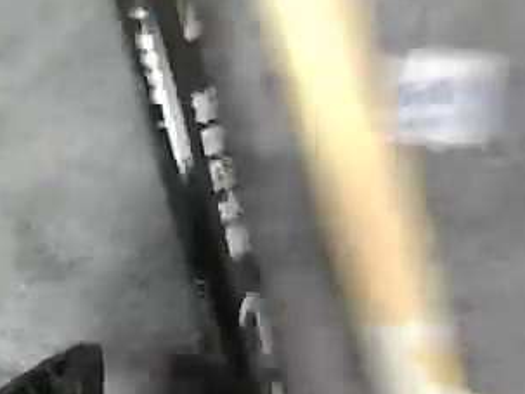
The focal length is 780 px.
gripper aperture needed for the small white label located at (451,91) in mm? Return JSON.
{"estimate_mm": 16}
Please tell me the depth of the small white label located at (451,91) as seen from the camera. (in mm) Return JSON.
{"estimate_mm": 119}
